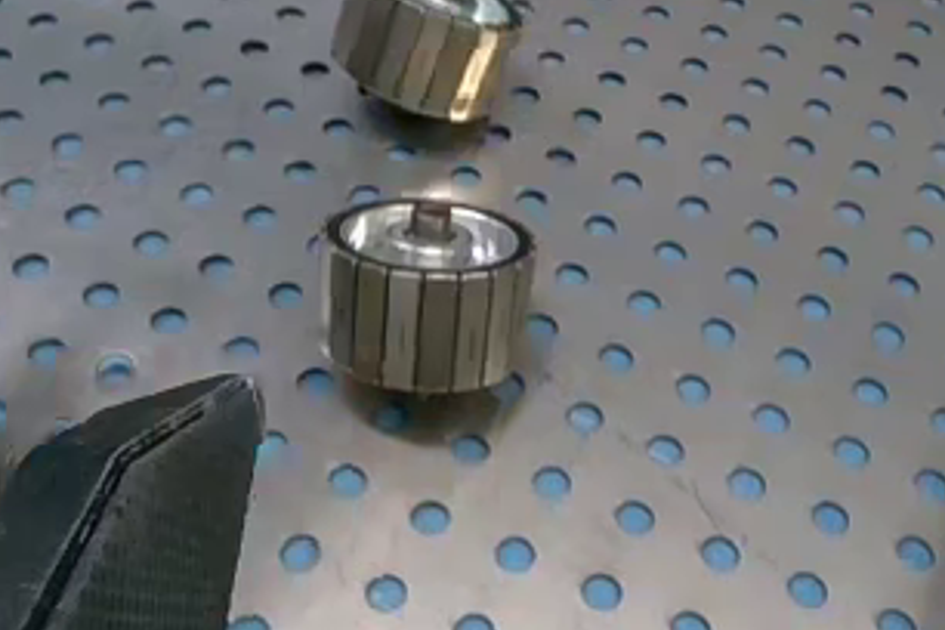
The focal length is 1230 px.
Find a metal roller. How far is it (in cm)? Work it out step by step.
Position in the image: (421, 273)
Edges: (325, 296), (526, 296)
Size in the image = 526 − 325 = 201 px
Actual size ≈ 3.2 cm
Distance from the camera = focal length × actual size / size in the image = 1230 × 3.2 / 201 = 19.6 cm
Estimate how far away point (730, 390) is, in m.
0.216
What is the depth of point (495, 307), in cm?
19.2
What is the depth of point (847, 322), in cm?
23.0
